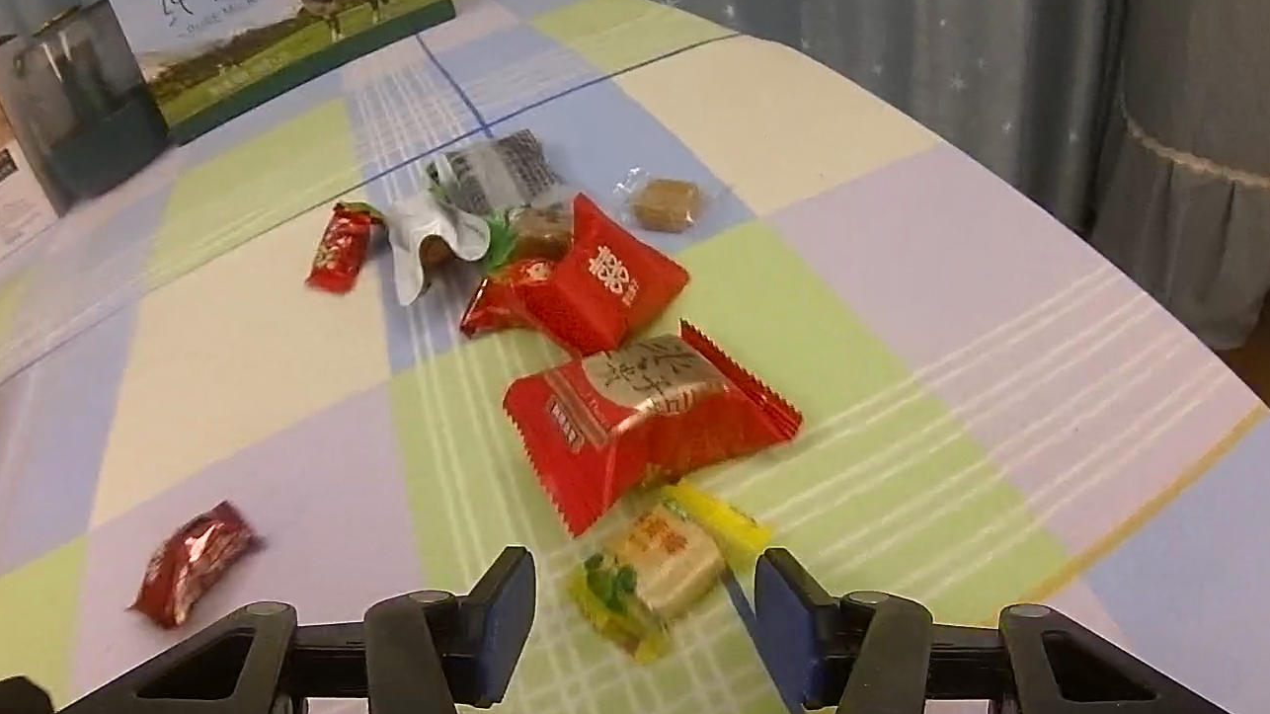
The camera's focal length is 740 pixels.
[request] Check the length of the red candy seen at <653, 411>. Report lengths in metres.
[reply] 0.063
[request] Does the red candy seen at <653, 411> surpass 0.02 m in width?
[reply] Yes.
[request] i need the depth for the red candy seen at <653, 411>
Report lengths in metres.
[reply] 0.179
